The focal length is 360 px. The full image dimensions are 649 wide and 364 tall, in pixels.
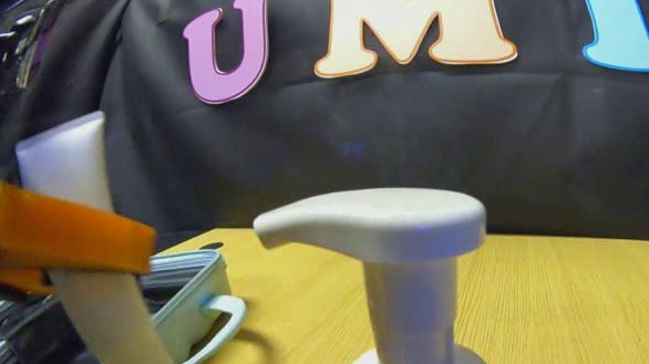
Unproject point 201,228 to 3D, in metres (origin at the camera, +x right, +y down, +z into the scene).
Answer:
(-0.350, 0.123, 0.944)

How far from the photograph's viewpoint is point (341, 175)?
0.731 meters

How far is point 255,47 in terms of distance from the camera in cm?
75.2

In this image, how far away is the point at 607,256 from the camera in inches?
16.63

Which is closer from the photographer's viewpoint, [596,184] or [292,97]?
[596,184]

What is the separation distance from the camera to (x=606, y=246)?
0.462 meters

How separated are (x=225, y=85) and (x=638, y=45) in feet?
2.836

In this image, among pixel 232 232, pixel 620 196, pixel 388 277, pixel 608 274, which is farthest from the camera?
pixel 232 232

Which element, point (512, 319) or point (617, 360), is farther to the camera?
point (512, 319)

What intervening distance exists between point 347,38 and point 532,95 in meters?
0.383

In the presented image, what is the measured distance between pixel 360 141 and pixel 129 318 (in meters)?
0.596

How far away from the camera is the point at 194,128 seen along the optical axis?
2.868 feet

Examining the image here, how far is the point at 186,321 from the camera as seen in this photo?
0.328 meters

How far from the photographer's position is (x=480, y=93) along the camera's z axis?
0.584 meters

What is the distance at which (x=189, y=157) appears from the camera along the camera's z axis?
0.899m

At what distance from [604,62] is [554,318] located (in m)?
0.532

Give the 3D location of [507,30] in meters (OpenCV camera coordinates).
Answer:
(0.301, -0.352, 0.549)

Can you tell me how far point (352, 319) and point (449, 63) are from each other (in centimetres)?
52.7

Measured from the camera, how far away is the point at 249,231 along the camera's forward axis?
0.876m

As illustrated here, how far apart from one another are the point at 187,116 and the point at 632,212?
1.040 meters

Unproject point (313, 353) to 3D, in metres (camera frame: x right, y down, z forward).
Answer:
(-0.019, 0.193, 0.320)

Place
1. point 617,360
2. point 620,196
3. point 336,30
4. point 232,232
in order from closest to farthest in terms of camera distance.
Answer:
point 617,360 < point 620,196 < point 336,30 < point 232,232

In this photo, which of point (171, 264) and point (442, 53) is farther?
point (442, 53)
